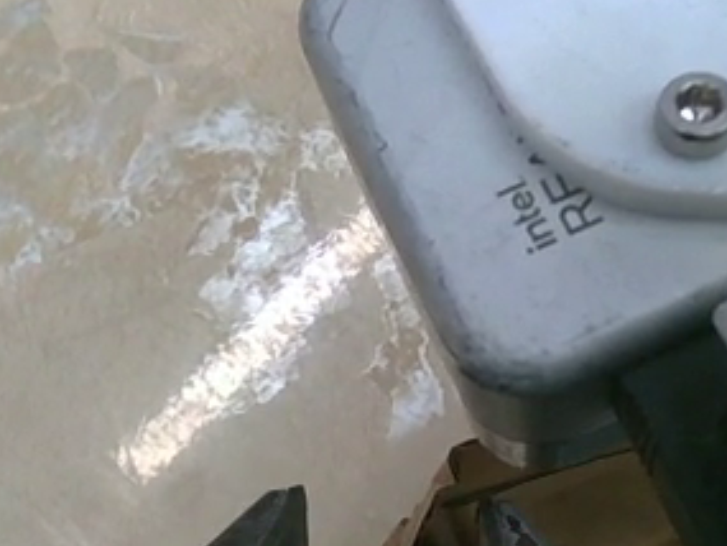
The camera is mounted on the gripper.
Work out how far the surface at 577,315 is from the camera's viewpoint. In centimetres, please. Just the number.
6.4
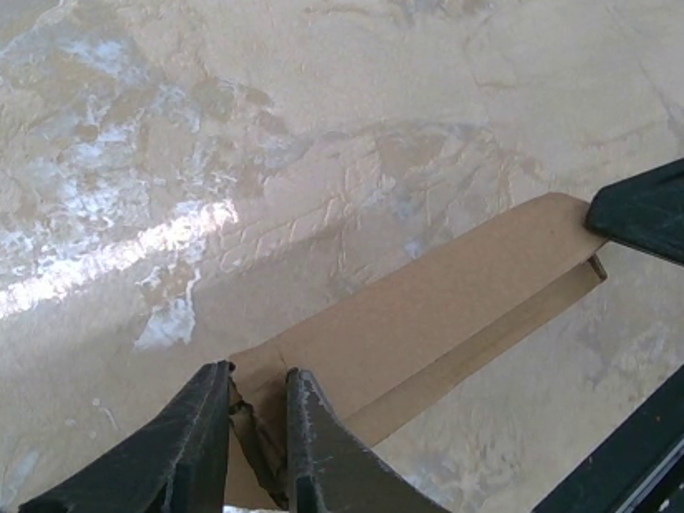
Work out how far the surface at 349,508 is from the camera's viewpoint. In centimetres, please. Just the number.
7.3
